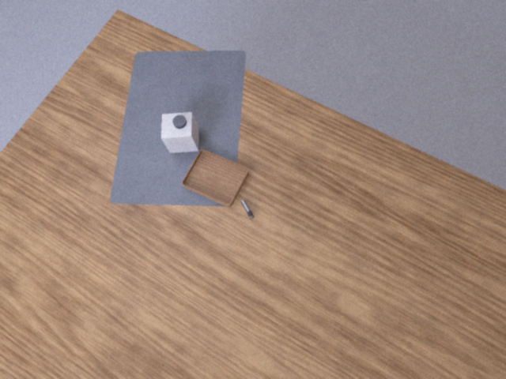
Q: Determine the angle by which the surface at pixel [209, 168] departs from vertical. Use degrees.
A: Roughly 90°
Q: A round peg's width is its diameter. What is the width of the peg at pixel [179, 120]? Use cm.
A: Roughly 2.9 cm
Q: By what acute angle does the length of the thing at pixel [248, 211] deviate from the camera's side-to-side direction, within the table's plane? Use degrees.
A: Roughly 62°
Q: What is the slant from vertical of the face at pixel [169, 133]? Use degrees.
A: Roughly 89°
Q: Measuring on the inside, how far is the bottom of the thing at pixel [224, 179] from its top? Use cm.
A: Roughly 1.3 cm
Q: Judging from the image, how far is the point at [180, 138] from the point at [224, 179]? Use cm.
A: Roughly 13.0 cm
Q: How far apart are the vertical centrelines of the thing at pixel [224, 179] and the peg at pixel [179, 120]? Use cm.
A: Roughly 12.3 cm
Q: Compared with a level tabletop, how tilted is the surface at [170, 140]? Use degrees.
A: Roughly 88°
